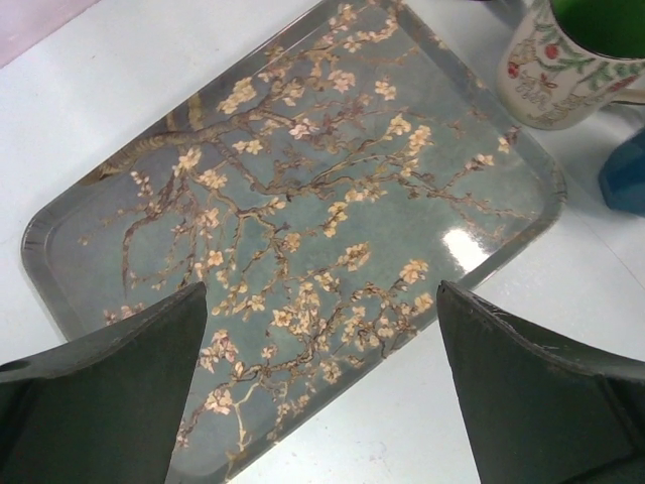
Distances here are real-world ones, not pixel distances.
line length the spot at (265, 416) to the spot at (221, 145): 25.8 cm
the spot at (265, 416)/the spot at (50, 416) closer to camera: The spot at (50, 416)
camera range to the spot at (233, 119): 39.0 cm
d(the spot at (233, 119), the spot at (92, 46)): 18.6 cm
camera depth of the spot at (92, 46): 42.1 cm
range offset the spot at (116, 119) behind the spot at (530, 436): 32.3 cm
